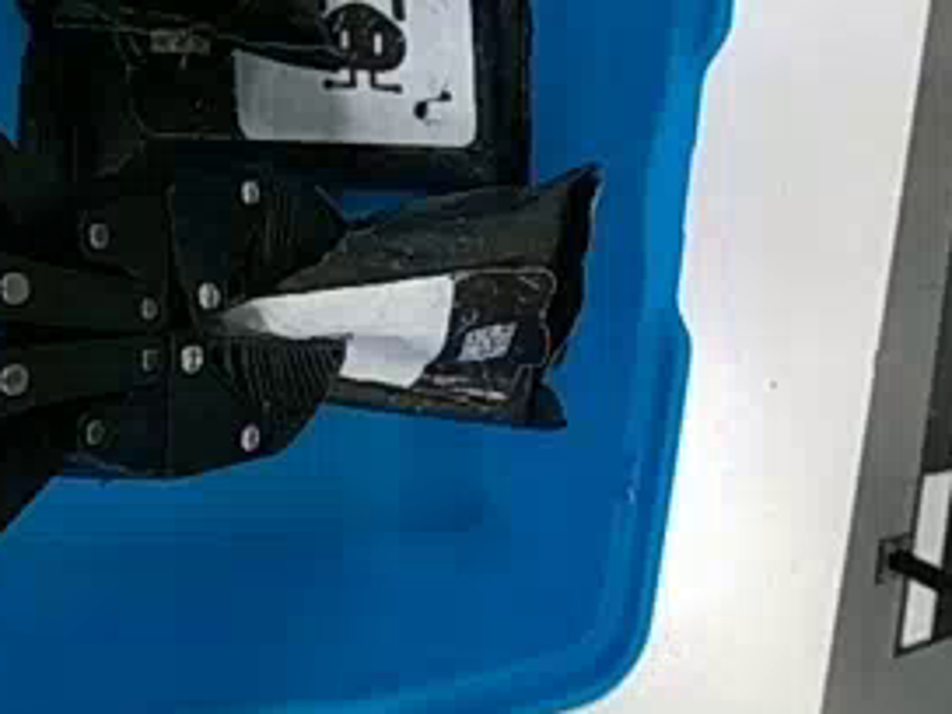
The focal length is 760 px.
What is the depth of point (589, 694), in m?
0.23
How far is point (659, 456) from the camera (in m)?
0.23
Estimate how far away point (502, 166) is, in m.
0.23
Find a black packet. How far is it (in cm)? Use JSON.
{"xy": [386, 110], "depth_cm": 21.4}
